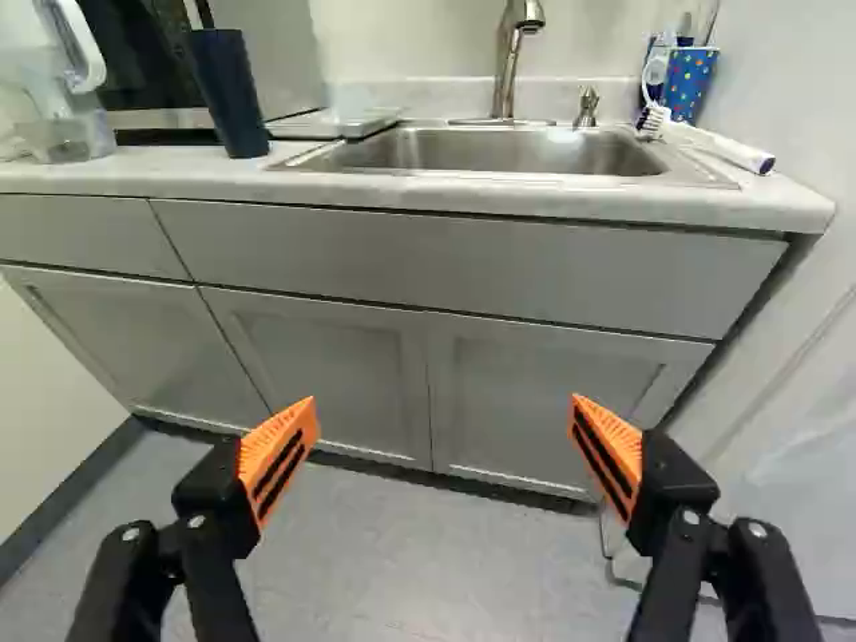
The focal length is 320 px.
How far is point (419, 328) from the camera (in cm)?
56.4
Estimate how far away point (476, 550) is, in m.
0.817
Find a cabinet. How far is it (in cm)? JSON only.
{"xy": [320, 363], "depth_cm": 69.2}
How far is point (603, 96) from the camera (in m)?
0.772
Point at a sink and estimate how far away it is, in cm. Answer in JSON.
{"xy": [494, 150], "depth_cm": 77.5}
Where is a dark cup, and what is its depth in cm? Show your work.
Location: (228, 94)
Edge pixels: (199, 86), (251, 73)
Span in the image = sqrt((251 - 199)^2 + (86 - 73)^2) = 54 px
Actual span: about 7.8 cm
Distance = focal length * actual span / span in the image = 320 * 7.8 / 54 = 46.2 cm
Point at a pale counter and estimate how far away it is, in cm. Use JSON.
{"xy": [146, 181], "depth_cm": 48.5}
